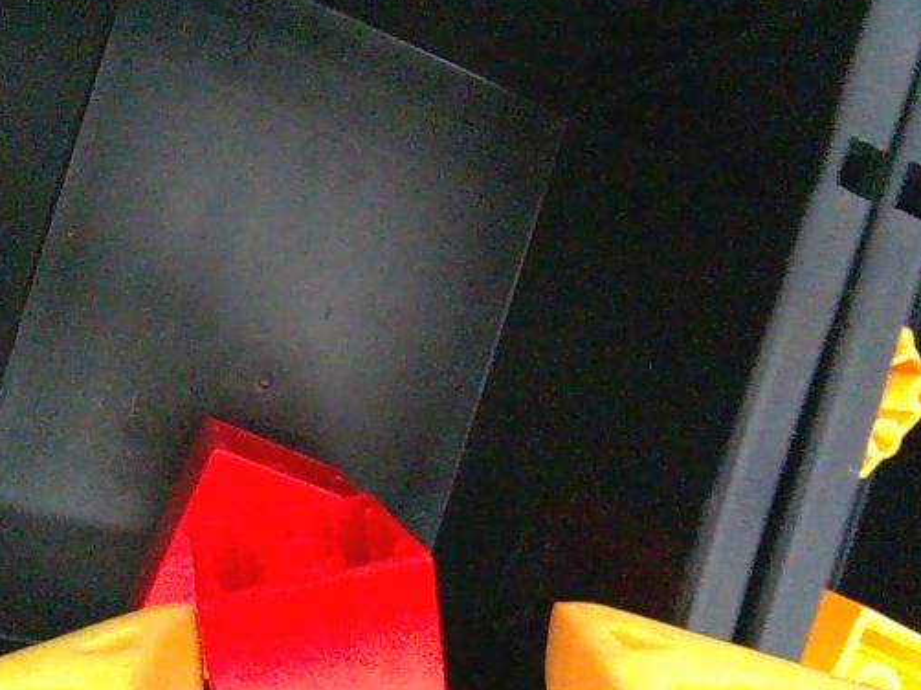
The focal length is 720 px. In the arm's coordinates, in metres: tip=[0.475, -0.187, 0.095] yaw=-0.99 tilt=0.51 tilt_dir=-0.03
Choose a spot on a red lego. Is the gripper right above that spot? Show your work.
Red lego: at (320, 654)
Spot straight below the gripper: (373, 643)
Gap right in the picture ≈ -0.008 m
Gap up in the picture ≈ 0.002 m
Picture right, in the arm's axes = (cos(yaw), sin(yaw)) = (cos(-0.99), sin(-0.99)) = (0.549, -0.836)
Picture up, in the arm's axes = (-sin(yaw), cos(yaw)) = (0.836, 0.549)
Move = gap right × picture right + gap up × picture up = -0.008 × (0.549, -0.836) + 0.002 × (0.836, 0.549) = (-0.003, 0.008) m
Goal = tip + move = (0.475, -0.187) + (-0.003, 0.008) = (0.472, -0.179) m
Distance to move = √((-0.003)² + 0.008²) = 0.009 m
Lined up (within 0.02 m)? 0.009 < 0.02, so yes
